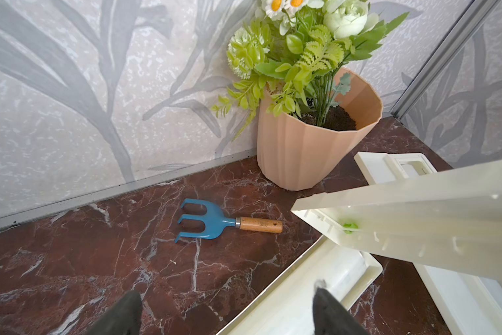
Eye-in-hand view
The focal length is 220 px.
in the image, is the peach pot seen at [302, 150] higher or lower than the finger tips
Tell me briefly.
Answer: In the image, the peach pot seen at [302, 150] appears higher than the finger tips.
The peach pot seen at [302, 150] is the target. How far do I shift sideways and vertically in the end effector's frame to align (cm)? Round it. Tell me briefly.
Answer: Shift 13 cm right and 4 cm down.
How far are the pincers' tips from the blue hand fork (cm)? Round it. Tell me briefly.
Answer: Something like 31 cm.
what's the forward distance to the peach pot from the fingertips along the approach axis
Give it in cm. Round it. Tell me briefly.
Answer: The peach pot is 28 cm ahead.
